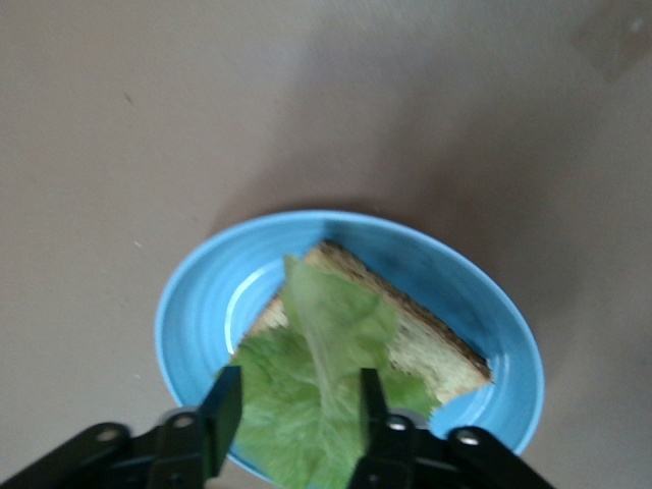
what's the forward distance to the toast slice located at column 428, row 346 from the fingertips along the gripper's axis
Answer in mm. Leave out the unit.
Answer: 30
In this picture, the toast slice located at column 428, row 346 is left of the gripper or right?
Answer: right
